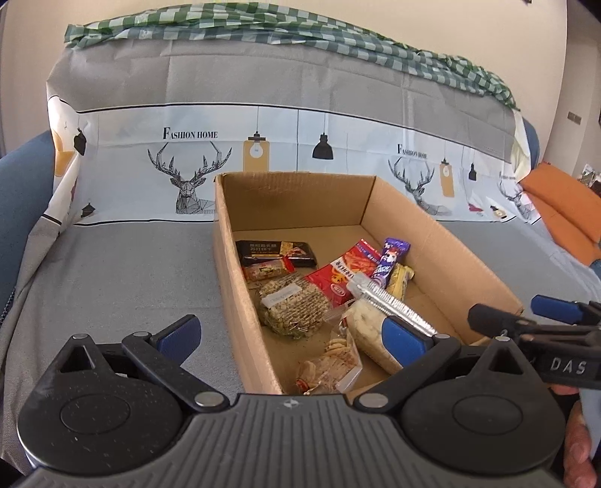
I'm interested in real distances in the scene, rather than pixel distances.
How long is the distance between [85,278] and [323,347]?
0.352 metres

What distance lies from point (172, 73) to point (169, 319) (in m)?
0.534

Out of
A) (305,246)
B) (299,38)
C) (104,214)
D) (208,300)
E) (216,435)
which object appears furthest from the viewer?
(299,38)

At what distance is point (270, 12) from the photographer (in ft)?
1.893

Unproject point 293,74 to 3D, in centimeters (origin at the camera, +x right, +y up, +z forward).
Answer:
(-0.1, 42.5, 57.7)

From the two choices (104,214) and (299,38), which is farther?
(299,38)

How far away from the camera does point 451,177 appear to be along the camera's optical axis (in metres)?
0.807

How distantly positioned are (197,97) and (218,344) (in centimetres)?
53.0

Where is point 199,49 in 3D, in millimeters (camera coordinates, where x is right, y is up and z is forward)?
(-215, 462, 489)

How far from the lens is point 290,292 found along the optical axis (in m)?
0.317

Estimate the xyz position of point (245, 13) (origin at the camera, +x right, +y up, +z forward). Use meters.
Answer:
(-0.113, 0.557, 0.469)

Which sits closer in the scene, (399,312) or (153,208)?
(399,312)

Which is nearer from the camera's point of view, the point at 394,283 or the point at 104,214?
the point at 394,283

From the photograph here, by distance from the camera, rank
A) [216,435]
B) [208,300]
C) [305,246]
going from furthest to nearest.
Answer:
[305,246] → [208,300] → [216,435]

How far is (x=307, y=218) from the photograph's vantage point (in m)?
0.477

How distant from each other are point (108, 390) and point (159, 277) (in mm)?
347

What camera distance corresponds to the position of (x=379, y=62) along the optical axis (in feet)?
2.024

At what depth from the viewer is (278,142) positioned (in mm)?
621

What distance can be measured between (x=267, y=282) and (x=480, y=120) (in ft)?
3.364

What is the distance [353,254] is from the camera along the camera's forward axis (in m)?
0.420

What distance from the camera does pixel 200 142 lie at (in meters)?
0.570

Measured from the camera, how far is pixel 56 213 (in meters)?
0.313

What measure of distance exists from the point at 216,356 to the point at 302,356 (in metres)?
0.097
